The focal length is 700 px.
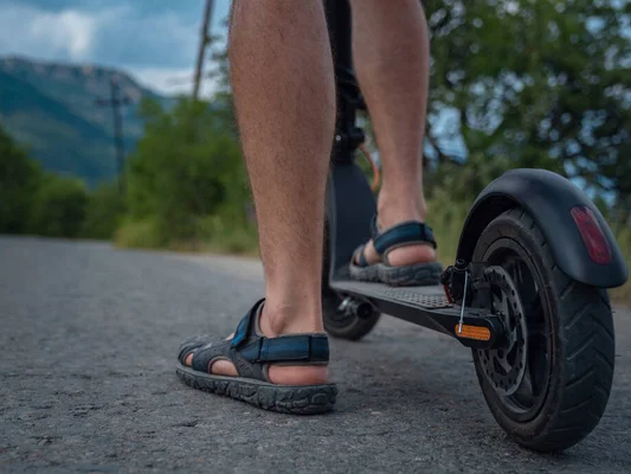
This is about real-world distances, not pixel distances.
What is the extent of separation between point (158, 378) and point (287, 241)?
1.74ft

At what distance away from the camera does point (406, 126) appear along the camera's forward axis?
79.3 inches

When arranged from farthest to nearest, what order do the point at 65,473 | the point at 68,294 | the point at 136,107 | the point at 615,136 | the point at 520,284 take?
the point at 136,107 > the point at 615,136 > the point at 68,294 > the point at 520,284 > the point at 65,473

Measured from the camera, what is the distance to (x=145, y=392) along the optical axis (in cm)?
152

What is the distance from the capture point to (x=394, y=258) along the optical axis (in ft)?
5.97

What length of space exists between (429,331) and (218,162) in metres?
9.20

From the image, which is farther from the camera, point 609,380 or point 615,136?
point 615,136

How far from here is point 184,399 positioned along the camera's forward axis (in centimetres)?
146

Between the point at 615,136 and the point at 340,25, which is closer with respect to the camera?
the point at 340,25

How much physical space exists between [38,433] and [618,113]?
545cm

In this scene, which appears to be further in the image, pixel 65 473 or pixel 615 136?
pixel 615 136

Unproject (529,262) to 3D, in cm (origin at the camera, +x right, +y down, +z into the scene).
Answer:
(34, 4, 112)

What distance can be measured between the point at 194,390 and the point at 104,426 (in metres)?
0.34

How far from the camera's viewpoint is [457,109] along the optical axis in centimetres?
613

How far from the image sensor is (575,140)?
576 centimetres

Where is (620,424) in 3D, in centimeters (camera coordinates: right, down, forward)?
(60, 37, 138)

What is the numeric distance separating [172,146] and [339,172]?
10.0 meters

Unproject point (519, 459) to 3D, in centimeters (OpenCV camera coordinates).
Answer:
(33, 36, 113)

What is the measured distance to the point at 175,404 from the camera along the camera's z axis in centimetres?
142

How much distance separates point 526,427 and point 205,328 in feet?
5.18

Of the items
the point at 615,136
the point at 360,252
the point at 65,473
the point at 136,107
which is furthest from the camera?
the point at 136,107

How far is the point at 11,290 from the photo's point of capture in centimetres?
365

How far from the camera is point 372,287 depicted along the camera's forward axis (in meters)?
1.82
